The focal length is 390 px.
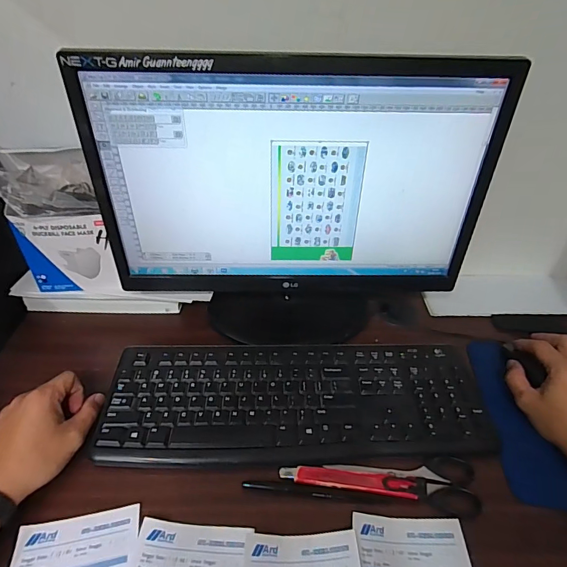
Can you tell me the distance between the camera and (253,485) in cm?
38.9

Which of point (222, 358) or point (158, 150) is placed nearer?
point (158, 150)

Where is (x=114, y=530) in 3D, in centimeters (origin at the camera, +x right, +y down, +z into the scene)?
(-15.8, 23.0, 36.0)

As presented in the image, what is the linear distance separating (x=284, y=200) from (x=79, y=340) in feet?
1.257

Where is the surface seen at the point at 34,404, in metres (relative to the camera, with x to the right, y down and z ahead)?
(-0.249, 0.121, 0.387)

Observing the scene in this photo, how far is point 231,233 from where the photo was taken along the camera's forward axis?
1.530 feet

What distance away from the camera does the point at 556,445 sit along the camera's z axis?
0.414 metres

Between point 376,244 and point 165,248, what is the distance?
25.9cm

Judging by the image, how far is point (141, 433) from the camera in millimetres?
415

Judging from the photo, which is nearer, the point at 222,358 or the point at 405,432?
the point at 405,432

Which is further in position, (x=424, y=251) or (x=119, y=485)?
(x=424, y=251)

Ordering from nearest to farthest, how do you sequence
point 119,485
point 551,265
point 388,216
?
1. point 119,485
2. point 388,216
3. point 551,265

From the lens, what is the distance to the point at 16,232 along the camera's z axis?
47.9cm

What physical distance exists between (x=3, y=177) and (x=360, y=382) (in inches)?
18.64

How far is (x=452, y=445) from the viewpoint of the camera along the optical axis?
1.368 feet

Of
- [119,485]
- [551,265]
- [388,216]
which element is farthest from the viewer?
[551,265]

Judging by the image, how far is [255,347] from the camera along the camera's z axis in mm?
509

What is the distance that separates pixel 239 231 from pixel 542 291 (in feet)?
1.644

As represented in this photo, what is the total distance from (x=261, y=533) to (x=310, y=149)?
379 mm

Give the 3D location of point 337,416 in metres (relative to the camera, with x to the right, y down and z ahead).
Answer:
(0.061, 0.149, 0.435)

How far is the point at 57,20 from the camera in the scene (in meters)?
0.458

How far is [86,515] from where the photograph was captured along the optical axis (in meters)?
0.372

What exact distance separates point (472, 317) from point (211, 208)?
424mm
